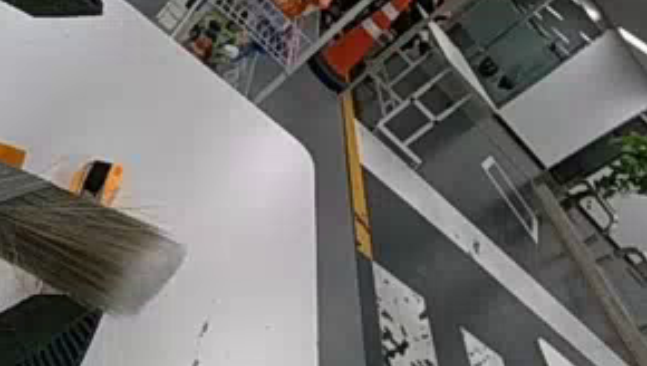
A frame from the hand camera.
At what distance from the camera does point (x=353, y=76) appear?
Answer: 354.8cm, roughly.
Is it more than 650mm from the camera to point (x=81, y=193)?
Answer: no
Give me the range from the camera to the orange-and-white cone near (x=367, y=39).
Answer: Depth: 316.2cm.
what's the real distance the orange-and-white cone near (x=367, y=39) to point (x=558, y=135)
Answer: Around 451.3cm.
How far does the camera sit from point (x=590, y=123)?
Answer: Close to 653.3cm.
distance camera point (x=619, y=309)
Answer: Around 596.5cm.
